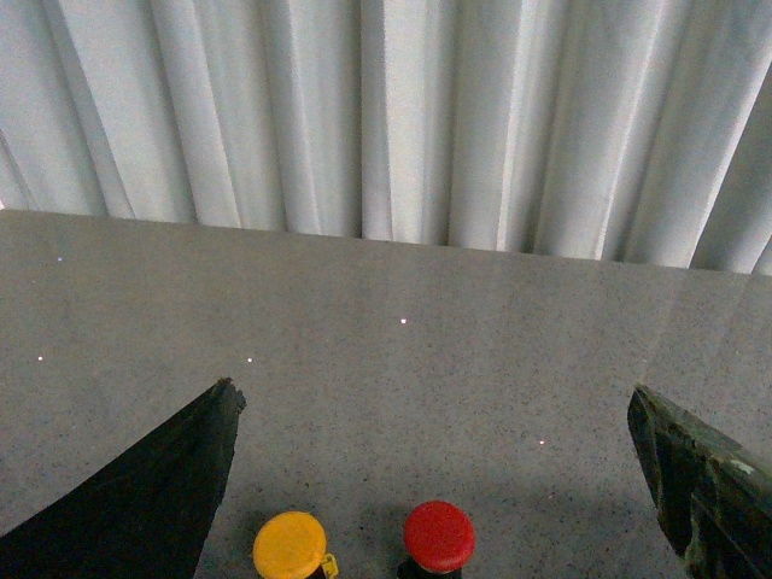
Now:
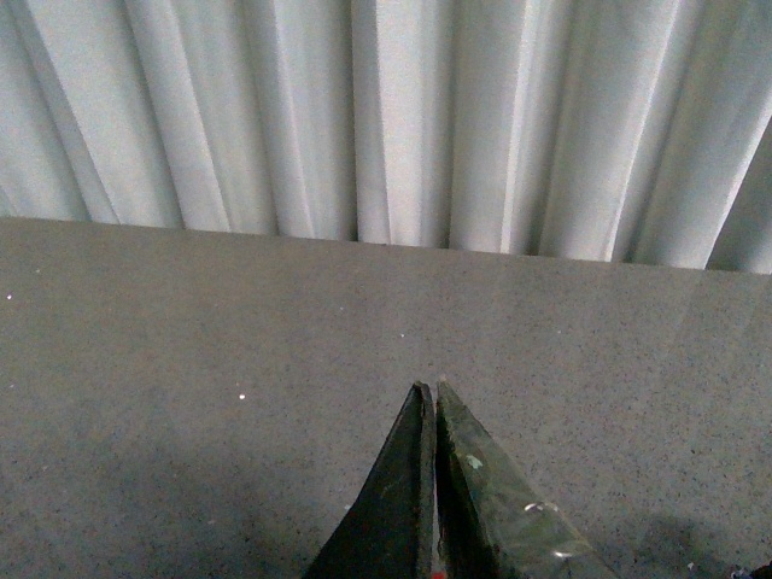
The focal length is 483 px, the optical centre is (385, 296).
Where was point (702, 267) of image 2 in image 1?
[686, 266]
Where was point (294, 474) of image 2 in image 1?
[303, 437]
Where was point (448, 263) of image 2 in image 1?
[447, 259]
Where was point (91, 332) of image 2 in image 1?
[110, 313]
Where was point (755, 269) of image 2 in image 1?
[735, 268]
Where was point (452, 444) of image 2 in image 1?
on the gripper
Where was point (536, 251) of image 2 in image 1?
[531, 249]
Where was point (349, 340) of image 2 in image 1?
[353, 324]
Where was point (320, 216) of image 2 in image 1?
[326, 212]
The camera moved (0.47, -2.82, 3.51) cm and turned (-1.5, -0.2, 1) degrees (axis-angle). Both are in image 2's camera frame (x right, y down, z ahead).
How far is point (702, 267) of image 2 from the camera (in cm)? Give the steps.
In image 1: (686, 266)
Lens distortion: small
With the camera's turn undone = (686, 266) rotated by (1.5, 0.2, -1) degrees = (688, 248)
Shift in y = 248 − 267 = -19 px
Pixels from centre = 248 − 296 = -48 px
Depth = (focal length × move down − pixels from centre × move ahead) ÷ shift = (483 × (-2.82) − (-48) × 3.51) ÷ (-19) = (-1362.06 − (-168.48)) ÷ (-19) = -1193.58 ÷ (-19) = 62.8 cm
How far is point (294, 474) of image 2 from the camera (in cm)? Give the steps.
In image 1: (303, 437)
Lens distortion: small
With the camera's turn undone = (303, 437) rotated by (1.5, 0.2, -1) degrees = (308, 425)
Shift in y = 425 − 474 = -49 px
Pixels from centre = 425 − 296 = 129 px
Depth = (focal length × move down − pixels from centre × move ahead) ÷ shift = (483 × (-2.82) − 129 × 3.51) ÷ (-49) = (-1362.06 − 452.79) ÷ (-49) = -1814.85 ÷ (-49) = 37.0 cm
